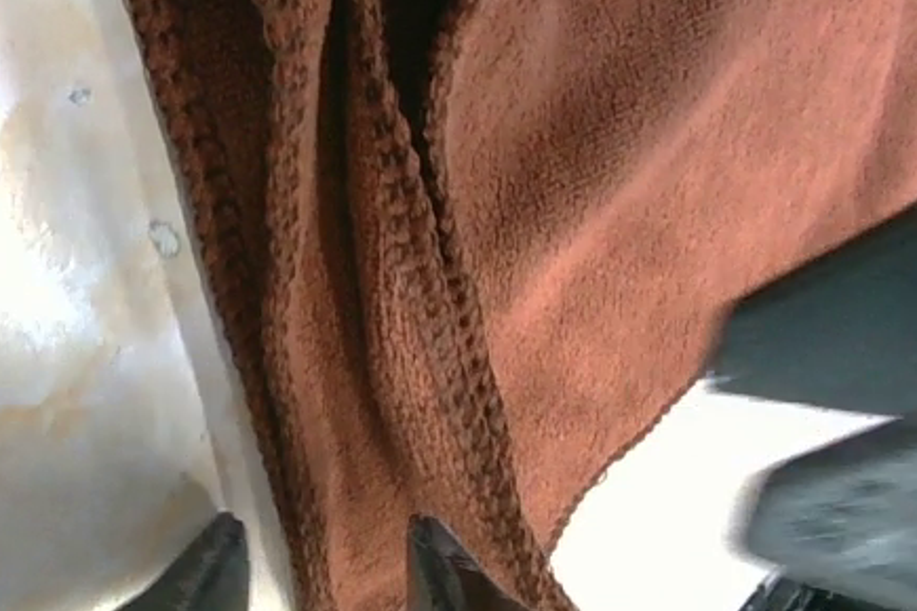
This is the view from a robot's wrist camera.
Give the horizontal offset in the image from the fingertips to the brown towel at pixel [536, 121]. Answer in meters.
For the brown towel at pixel [536, 121]: 0.037 m to the right.
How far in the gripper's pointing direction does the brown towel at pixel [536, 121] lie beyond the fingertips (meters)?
Roughly 0.062 m.
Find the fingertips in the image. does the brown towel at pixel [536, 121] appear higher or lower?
The brown towel at pixel [536, 121] is higher in the image.
